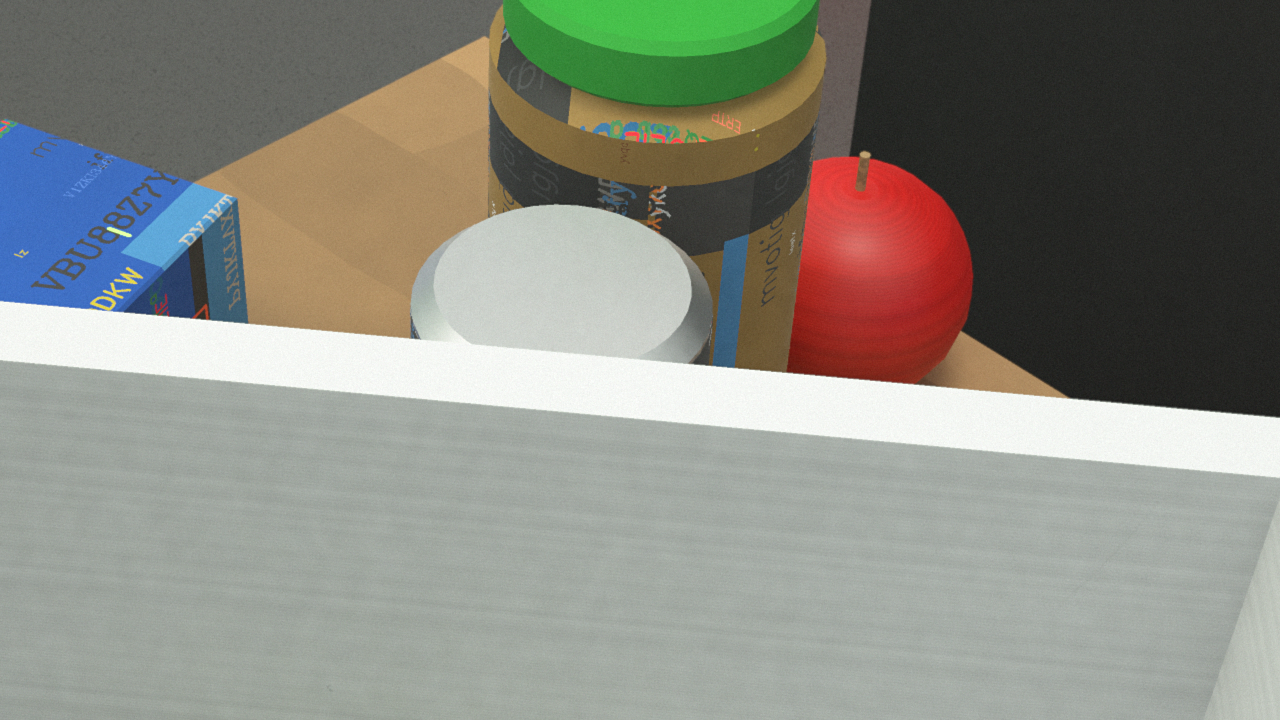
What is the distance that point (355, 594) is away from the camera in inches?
13.41

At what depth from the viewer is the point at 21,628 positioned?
1.156ft

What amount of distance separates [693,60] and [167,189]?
0.147 meters

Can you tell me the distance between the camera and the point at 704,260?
1.464ft

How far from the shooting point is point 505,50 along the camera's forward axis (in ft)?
1.446

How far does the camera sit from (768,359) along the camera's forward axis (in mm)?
480

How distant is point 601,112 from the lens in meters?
0.426

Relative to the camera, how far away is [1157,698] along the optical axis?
34.2 centimetres

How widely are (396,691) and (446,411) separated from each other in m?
0.063

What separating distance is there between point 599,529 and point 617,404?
0.91 inches

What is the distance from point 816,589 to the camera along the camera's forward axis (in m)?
0.332

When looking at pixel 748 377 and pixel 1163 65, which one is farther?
pixel 1163 65

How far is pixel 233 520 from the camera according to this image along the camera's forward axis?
33.2 centimetres

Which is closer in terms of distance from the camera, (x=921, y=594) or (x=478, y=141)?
(x=921, y=594)

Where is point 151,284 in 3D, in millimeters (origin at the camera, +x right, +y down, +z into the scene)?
(-105, -16, 480)

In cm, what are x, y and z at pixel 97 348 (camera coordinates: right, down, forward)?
(-7.7, -0.2, 31.7)

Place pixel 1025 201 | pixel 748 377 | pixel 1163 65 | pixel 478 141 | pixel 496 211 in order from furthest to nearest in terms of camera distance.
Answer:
pixel 1025 201 → pixel 1163 65 → pixel 478 141 → pixel 496 211 → pixel 748 377

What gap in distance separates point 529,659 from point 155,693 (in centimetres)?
6.3

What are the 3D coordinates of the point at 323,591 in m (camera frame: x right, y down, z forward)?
(-0.048, 0.035, 0.341)

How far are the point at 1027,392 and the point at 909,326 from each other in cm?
5.6

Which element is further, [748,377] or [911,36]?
[911,36]

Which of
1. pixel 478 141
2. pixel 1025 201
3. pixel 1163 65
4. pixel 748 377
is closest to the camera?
pixel 748 377

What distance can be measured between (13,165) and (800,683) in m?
0.251
